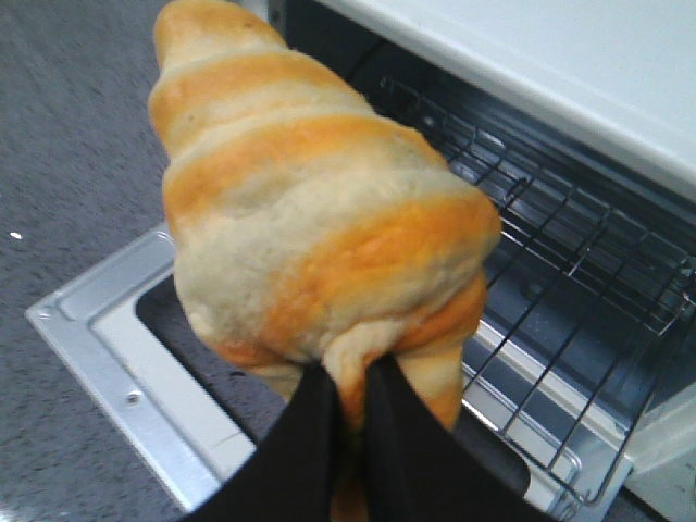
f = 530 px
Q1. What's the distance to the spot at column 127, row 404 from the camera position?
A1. ~12.0 in

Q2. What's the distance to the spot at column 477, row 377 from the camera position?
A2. ~11.7 in

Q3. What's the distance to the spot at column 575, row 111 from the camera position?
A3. ~7.9 in

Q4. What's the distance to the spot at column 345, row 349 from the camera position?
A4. ~4.1 in

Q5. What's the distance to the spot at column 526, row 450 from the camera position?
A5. ~10.9 in

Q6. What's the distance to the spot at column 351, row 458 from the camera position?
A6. ~4.0 in

